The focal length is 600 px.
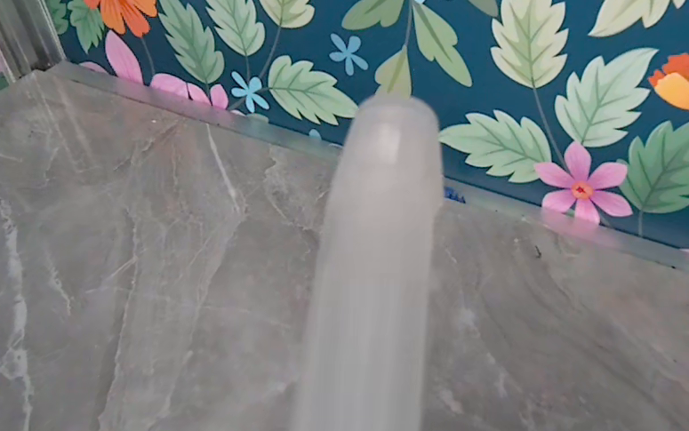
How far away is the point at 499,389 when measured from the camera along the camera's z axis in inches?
11.58

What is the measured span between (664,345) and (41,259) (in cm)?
35.2

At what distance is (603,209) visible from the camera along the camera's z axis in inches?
14.10

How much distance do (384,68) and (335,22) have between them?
0.138 ft

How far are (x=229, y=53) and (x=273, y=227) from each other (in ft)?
0.46

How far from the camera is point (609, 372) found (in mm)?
295

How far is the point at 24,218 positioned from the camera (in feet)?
1.33

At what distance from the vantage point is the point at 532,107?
342mm

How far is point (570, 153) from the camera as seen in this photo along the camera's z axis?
34.7 cm

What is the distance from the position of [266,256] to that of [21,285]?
0.13m

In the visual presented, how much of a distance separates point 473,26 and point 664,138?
123 millimetres

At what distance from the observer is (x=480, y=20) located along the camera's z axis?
0.33 meters

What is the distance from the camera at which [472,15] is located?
1.076 feet

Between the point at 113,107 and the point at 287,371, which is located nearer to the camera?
the point at 287,371

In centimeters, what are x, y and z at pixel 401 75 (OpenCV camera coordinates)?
(3.9, -8.6, 37.8)

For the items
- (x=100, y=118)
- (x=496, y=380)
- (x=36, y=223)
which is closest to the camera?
(x=496, y=380)

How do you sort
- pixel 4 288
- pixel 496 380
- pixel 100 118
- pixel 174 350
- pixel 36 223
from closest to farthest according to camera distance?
1. pixel 496 380
2. pixel 174 350
3. pixel 4 288
4. pixel 36 223
5. pixel 100 118

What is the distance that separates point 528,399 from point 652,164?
145 millimetres

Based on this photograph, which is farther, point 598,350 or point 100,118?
point 100,118

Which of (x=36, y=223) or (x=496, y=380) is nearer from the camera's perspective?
(x=496, y=380)

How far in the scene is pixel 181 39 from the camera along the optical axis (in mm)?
463

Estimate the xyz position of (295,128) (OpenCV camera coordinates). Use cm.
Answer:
(-3.3, -6.4, 45.8)

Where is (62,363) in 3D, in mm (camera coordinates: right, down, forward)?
(-135, 65, 328)
